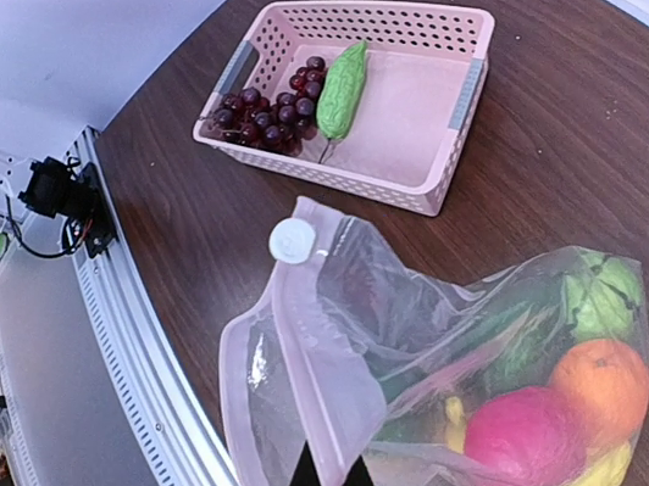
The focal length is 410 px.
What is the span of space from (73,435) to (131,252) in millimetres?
318

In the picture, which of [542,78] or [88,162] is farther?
[88,162]

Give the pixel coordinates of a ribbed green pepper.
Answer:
[599, 297]

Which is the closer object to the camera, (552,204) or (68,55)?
(552,204)

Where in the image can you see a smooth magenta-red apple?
(522, 446)

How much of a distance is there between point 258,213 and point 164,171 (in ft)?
0.668

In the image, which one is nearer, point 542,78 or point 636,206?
point 636,206

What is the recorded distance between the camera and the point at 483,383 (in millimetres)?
287

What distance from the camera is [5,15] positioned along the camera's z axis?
0.476 meters

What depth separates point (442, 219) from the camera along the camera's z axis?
394 mm

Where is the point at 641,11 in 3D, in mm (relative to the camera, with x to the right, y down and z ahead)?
(386, -281, 345)

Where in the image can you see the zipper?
(314,370)

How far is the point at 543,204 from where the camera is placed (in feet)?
1.160

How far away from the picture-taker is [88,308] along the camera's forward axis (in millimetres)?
582

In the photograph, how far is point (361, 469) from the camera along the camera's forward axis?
0.076 metres

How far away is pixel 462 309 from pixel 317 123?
0.829 feet

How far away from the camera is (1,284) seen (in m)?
0.755

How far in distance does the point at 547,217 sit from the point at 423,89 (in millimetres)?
198

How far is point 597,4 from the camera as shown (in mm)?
370

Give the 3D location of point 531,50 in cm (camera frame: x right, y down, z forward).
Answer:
(23.5, -21.8, 39.5)
